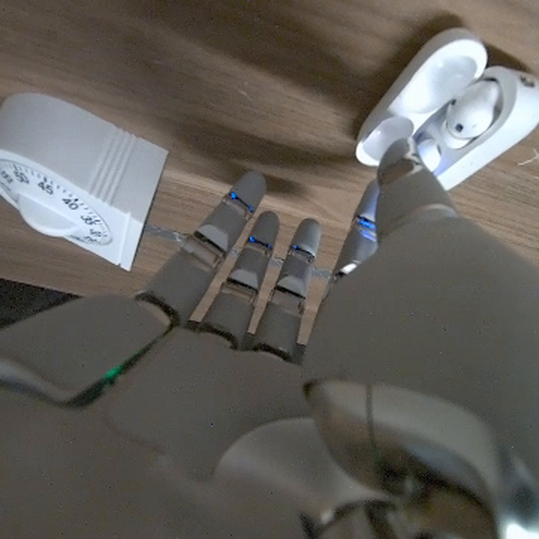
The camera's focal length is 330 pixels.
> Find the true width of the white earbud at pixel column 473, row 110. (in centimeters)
1.5 cm
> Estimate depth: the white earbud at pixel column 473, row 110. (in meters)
0.119 m
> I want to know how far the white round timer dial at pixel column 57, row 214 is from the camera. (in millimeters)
181 mm
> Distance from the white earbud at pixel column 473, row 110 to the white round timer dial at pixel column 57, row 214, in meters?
0.204 m
